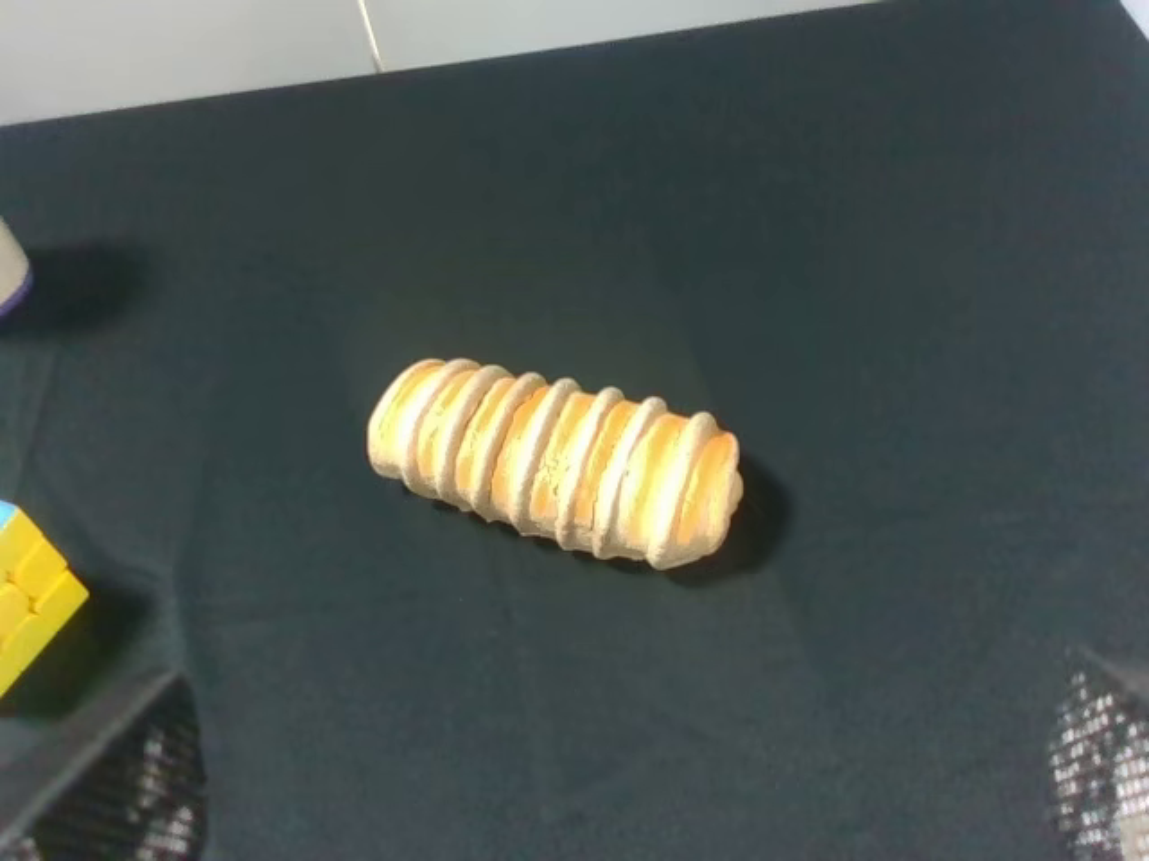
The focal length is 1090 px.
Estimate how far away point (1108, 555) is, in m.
0.41
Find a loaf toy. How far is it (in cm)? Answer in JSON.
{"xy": [604, 474], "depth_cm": 39.2}
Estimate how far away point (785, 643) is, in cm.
39.2
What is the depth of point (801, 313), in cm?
49.4
